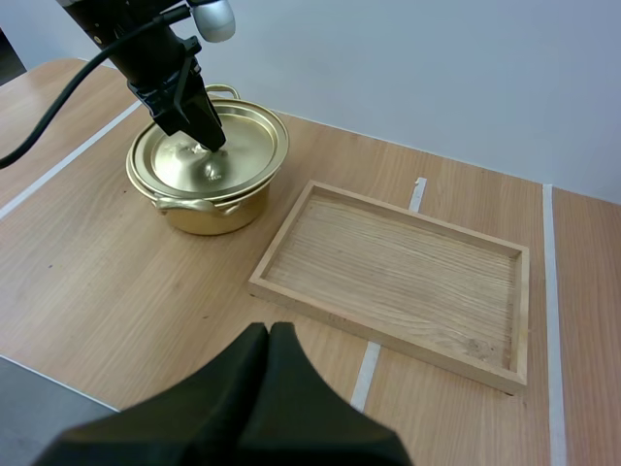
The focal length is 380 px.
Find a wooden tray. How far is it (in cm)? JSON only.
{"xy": [425, 286], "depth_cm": 38.8}
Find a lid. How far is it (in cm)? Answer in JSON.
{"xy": [171, 165], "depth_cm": 39.1}
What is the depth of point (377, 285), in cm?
38.6
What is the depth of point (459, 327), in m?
0.36
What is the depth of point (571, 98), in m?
0.42
